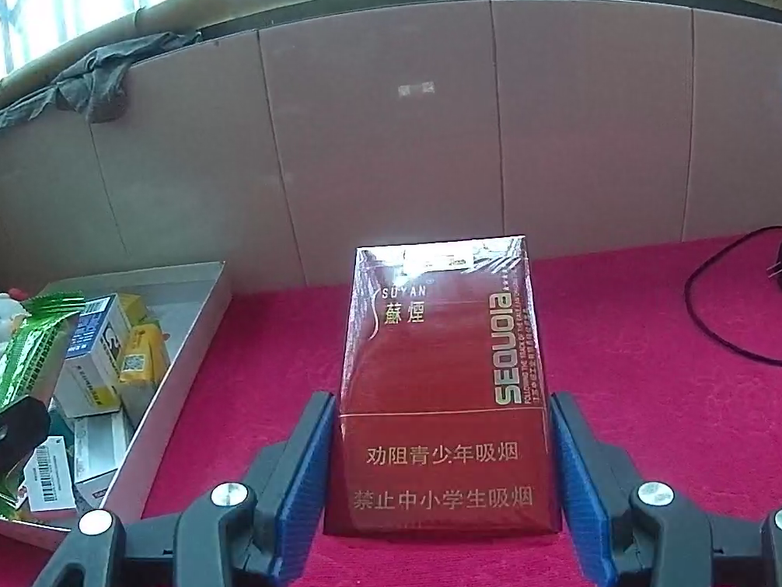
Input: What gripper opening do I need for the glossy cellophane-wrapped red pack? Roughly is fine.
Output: 2 in
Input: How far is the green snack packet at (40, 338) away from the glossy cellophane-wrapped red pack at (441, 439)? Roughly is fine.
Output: 6 in
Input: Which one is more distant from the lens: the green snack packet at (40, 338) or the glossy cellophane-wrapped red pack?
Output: the green snack packet
